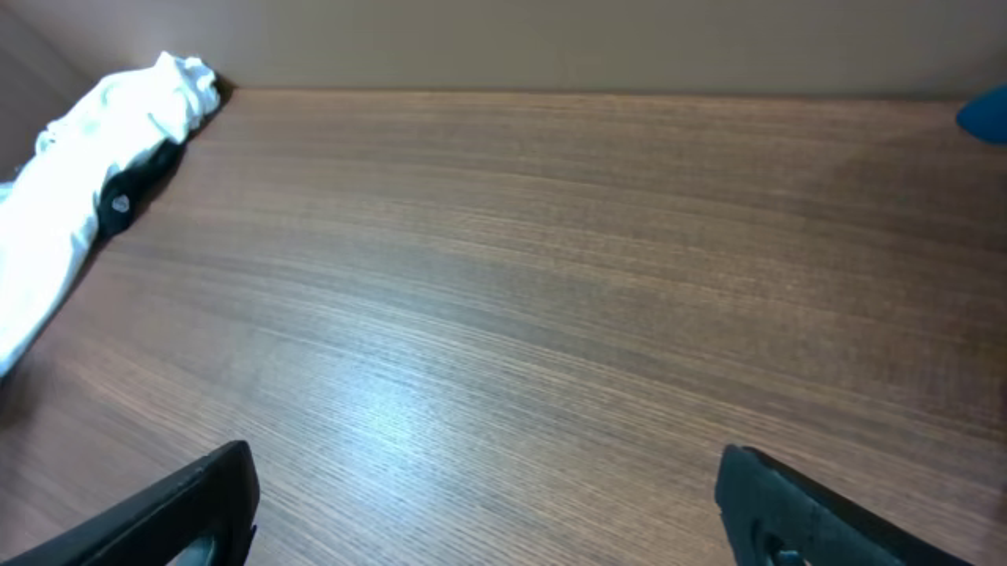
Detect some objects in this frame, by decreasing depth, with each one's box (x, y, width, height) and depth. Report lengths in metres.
- white cloth: [0, 52, 219, 325], 0.565 m
- black object: [98, 140, 86, 101], 0.558 m

